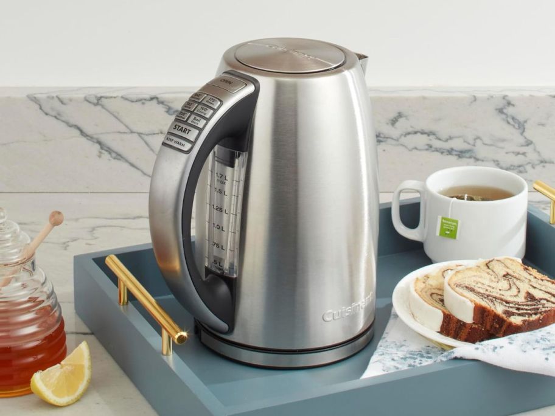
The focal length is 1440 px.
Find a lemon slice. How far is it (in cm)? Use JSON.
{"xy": [64, 378], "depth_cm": 107.7}
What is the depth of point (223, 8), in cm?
150.2
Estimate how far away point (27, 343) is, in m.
1.084
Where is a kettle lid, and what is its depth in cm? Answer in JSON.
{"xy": [289, 55], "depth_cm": 106.6}
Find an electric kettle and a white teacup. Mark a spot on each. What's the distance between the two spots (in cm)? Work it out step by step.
Electric kettle: at (272, 205), depth ≈ 105.3 cm
White teacup: at (467, 216), depth ≈ 125.7 cm
Gap across the image ≈ 16.8 cm
Depth gap = 125.7 − 105.3 = 20.4 cm
Distance = √(gap across the image² + depth gap²) = √(16.8² + 20.4²) = 26.4 cm
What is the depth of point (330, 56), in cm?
107.3
